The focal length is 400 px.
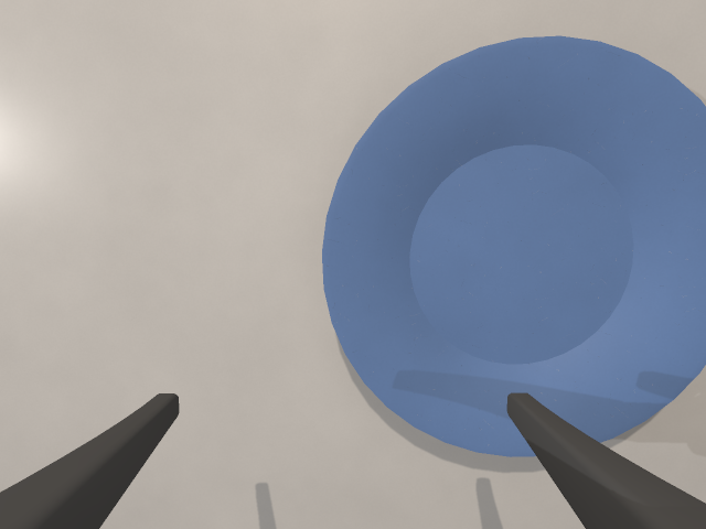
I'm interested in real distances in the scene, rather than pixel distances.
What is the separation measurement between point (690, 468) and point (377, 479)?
0.147 metres

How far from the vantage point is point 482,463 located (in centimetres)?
18.8

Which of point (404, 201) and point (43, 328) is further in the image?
point (43, 328)

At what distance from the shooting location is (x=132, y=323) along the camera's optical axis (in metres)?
0.181

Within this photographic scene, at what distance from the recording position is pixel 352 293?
0.162 meters

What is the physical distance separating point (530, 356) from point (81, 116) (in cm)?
22.0

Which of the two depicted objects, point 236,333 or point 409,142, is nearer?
point 409,142

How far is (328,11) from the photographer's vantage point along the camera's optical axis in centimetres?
16.0

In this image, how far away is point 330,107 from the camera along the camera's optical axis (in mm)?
165

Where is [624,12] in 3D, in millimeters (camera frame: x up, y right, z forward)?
(101, 108, 157)

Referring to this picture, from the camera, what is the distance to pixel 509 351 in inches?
6.90

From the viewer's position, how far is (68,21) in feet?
0.532

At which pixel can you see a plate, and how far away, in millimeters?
[525,243], 168 millimeters

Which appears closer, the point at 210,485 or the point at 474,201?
the point at 474,201

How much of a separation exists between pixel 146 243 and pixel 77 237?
0.031 metres

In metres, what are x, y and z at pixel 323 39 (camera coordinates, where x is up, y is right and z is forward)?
(0.092, -0.012, 0.161)

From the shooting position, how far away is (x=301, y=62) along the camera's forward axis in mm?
163

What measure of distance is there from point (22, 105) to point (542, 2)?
0.219m
